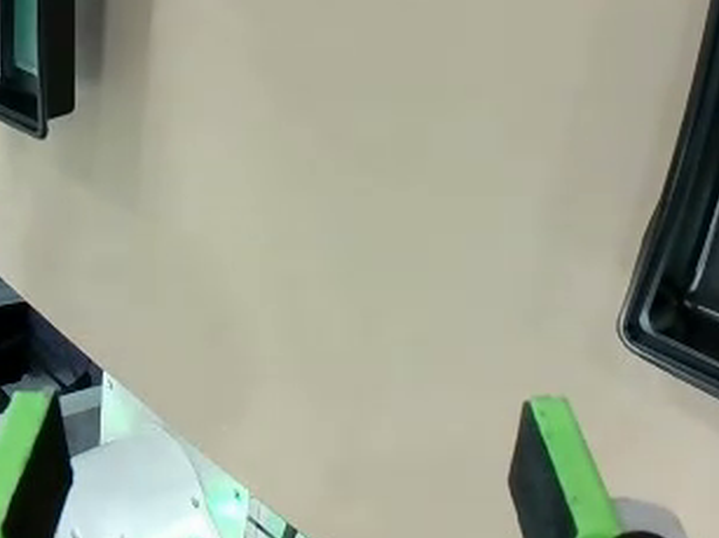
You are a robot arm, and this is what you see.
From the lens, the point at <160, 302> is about 0.51 m away.
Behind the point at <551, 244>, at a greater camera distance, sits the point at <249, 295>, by 0.13 m.
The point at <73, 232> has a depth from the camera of 0.58 m.
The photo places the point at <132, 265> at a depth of 0.53 m.
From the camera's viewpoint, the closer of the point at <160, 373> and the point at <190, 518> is the point at <160, 373>.
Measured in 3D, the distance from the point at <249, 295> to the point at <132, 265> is 0.12 m.
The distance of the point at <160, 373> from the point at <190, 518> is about 0.27 m.
